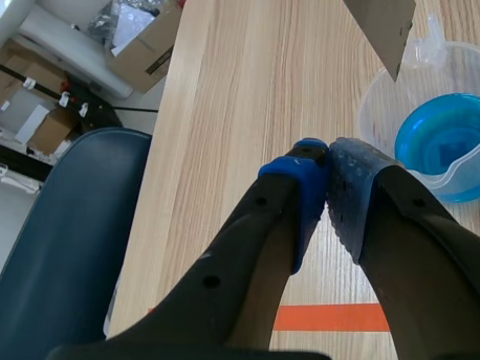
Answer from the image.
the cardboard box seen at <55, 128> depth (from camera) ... 192.7 centimetres
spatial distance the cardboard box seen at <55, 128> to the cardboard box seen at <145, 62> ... 52.8 centimetres
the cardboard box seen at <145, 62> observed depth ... 205.2 centimetres
